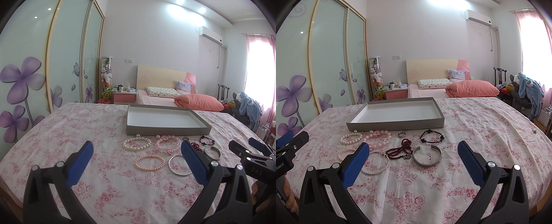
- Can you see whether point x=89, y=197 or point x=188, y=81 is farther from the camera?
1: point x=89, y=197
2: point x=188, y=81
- 2
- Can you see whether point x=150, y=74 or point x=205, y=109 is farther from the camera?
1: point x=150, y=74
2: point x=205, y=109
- 1
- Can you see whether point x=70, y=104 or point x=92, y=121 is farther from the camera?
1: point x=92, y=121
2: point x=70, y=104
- 2
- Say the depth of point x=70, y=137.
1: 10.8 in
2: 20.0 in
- 1
